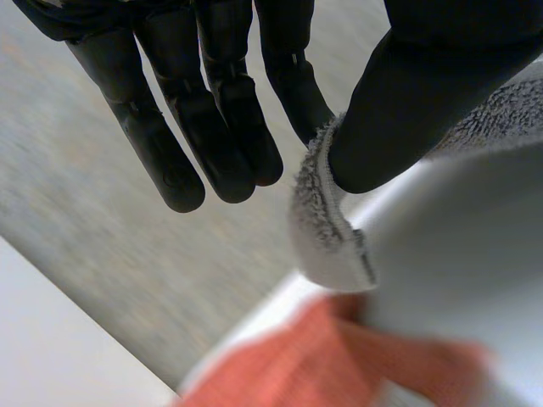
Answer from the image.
<question>Relative to the surface at (374, 331), how far back does the surface at (28, 49) sit? Roughly is fine. Reply in plain English.</question>
<answer>by 10 inches</answer>
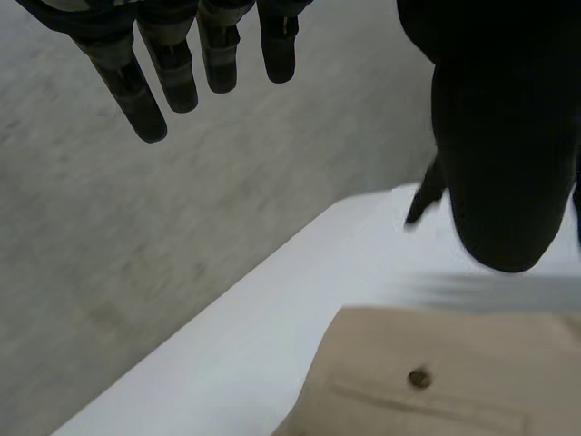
<question>Relative to the surface at (83, 242), how far back does the surface at (248, 131) sit? Roughly is fine. Reply in plain English.</question>
<answer>by 9 inches</answer>
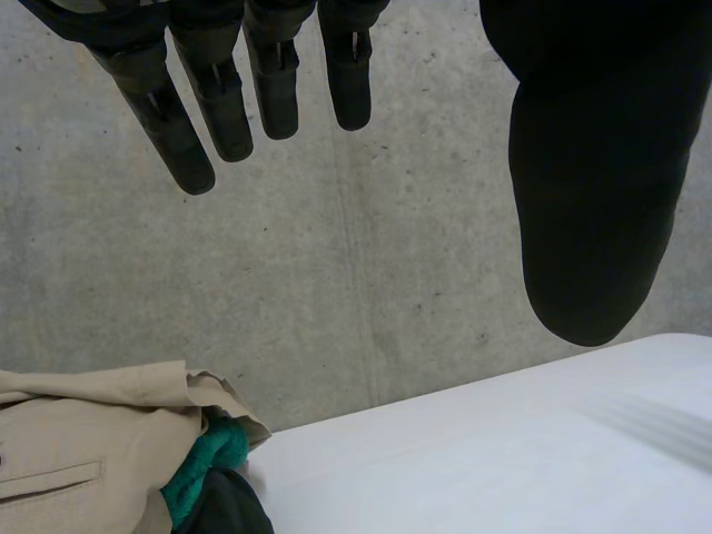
<question>Relative to the surface at (213, 452), how far back does the surface at (48, 134) sit? Roughly is fine. Reply in plain English.</question>
<answer>by 9 inches</answer>
